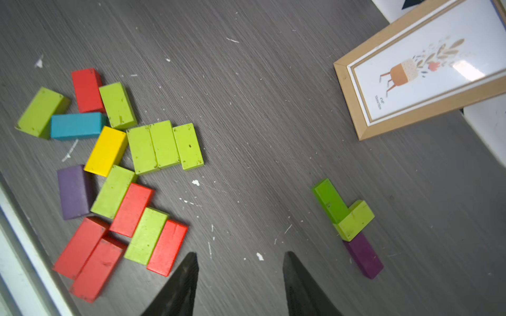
> Fingertips: closer than 350mm to the purple block near <361, 250>?
(a) Yes
(b) No
a
> What's the spacing between the jaw tips and the long green block near <122, 177>?
(a) 213mm
(b) 104mm
a
> Is 300mm more than the distance from the fingertips to the lime green block near <146, 234>?
(a) No
(b) Yes
b
